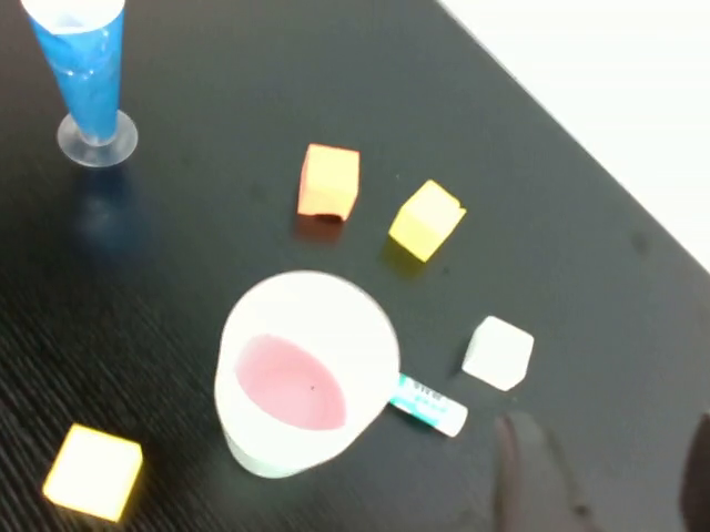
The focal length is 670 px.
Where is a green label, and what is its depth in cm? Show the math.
Location: (427, 405)
Opposite edges: (420, 420), (436, 391)
Span in pixels = √((436 - 420)² + (420 - 391)²) = 33 px
Actual span ≈ 2.2 cm
Distance = focal length · actual span / span in pixels = 670 · 2.2 / 33 = 44.7 cm
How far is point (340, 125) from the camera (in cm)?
52.3
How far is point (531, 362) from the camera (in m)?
0.472
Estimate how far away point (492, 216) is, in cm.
52.6
